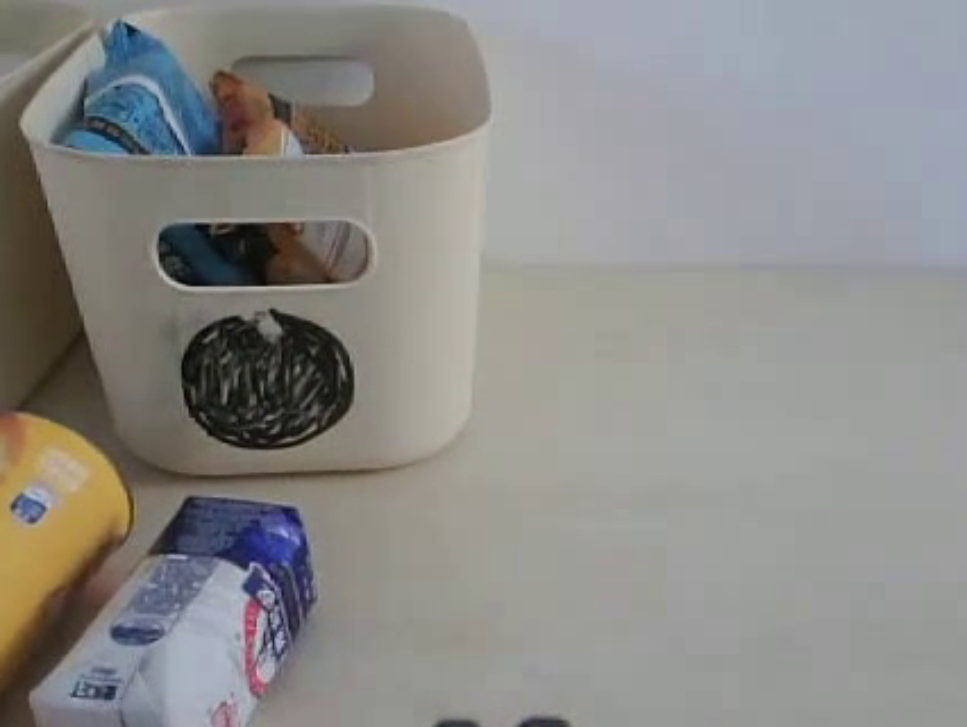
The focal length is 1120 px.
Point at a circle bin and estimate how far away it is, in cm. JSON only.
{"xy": [352, 369], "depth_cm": 45.0}
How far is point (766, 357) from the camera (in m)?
0.581
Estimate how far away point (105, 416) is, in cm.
51.7
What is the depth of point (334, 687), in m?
0.380
